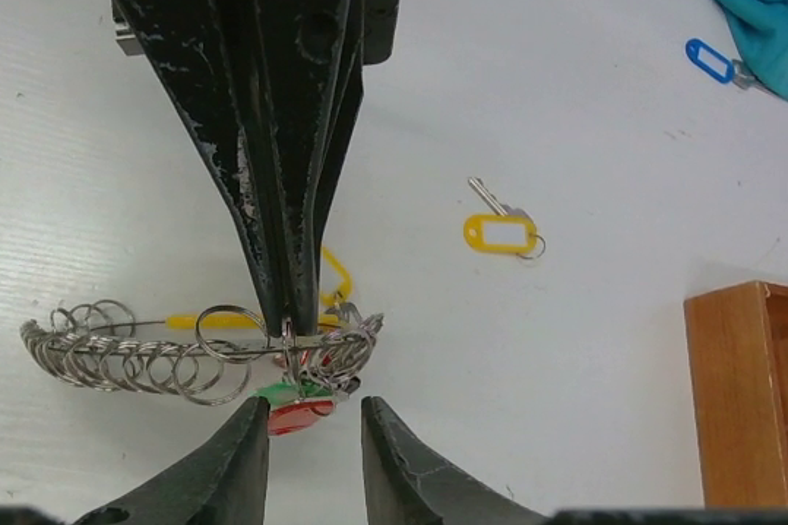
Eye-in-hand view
After rotating the photo 90 degrees clockwise, is the yellow-tagged key at <487, 231> higher or lower than the red tag at <291, 417>?
=> lower
To stop the yellow-tagged key at <487, 231> from being pushed sideways into the red tag at <291, 417>, which side of the yellow-tagged key at <487, 231> should a stopper go on, left or right, as the camera sees it?
=> left
Suppose a leash fixed at the camera lets a toy go as far as the yellow-tagged key at <487, 231> at most. Could the toy get to the red tag at <291, 417>?
=> yes
